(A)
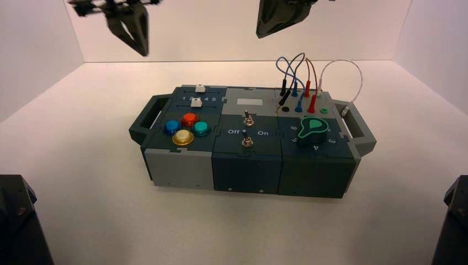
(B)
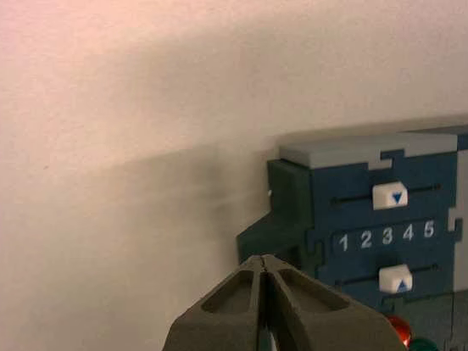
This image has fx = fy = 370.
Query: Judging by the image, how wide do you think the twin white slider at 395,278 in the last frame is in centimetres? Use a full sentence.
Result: Side to side, the width of the twin white slider at 395,278 in the last frame is about 2.0cm.
